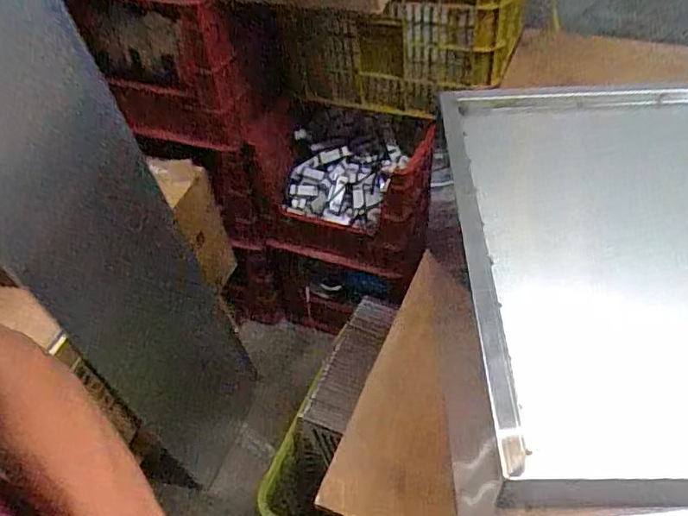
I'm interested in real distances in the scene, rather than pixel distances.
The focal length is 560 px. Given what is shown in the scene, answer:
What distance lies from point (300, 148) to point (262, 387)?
697 millimetres

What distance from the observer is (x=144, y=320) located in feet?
5.268

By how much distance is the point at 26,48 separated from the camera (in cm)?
114.6

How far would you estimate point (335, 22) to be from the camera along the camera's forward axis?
1271mm

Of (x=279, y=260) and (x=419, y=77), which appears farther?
(x=279, y=260)

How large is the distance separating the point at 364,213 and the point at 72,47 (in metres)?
0.724

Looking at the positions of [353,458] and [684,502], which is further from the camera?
[353,458]

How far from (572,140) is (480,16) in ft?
1.455

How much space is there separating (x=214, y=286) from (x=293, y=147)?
0.445 m

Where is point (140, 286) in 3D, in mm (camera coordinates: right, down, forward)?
(-571, 79, 1569)

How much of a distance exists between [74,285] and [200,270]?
14.76 inches

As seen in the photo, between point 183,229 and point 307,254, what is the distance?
329mm

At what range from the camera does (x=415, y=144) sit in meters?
1.385

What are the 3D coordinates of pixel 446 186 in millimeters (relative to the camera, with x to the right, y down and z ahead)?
(253, -175, 1378)

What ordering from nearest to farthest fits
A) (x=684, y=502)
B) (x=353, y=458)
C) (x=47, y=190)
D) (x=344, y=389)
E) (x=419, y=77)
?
1. (x=684, y=502)
2. (x=353, y=458)
3. (x=344, y=389)
4. (x=419, y=77)
5. (x=47, y=190)

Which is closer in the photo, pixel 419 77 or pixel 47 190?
pixel 419 77

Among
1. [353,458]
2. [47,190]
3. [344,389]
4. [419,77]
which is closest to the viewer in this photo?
[353,458]

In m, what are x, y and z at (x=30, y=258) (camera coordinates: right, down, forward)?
(-0.867, 0.001, 1.549)

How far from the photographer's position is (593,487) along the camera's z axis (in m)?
0.377

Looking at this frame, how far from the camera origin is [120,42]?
1.399 m

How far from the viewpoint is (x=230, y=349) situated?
63.42 inches

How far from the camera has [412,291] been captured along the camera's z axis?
849 millimetres

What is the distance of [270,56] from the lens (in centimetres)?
139.9
